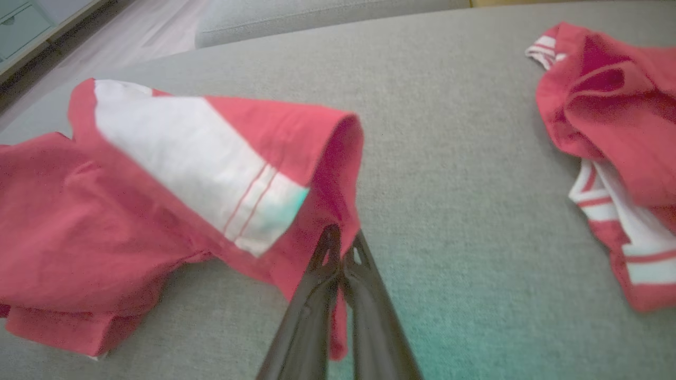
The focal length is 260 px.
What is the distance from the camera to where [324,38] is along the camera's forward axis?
29.7cm

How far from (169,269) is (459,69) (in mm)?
260

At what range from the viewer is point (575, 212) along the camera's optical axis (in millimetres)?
138

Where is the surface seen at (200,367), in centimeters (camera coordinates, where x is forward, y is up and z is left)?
(13.9, -8.6, 7.5)

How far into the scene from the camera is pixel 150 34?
159.3 centimetres

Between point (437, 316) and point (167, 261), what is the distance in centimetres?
15.1

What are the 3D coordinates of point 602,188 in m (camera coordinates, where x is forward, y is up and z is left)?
(0.135, 0.012, -0.143)

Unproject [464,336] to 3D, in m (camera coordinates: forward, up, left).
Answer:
(0.122, -0.060, -0.060)

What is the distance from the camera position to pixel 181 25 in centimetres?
157.9

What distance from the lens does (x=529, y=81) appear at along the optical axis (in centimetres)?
19.5

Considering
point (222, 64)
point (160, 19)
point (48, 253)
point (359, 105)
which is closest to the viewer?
point (48, 253)

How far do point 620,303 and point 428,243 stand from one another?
0.302 ft

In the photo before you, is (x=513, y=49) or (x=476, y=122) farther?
(x=513, y=49)

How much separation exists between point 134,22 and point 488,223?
8.849 ft

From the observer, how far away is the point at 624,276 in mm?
117

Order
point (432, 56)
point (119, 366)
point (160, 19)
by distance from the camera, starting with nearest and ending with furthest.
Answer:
1. point (119, 366)
2. point (432, 56)
3. point (160, 19)

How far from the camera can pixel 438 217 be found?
5.89 inches

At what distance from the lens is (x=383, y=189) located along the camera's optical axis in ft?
0.540

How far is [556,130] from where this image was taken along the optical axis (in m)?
0.151

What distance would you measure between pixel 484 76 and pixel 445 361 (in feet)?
0.683

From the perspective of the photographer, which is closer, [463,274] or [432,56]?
[463,274]

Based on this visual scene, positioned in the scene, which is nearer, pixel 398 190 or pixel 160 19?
pixel 398 190

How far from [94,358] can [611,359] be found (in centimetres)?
27.8
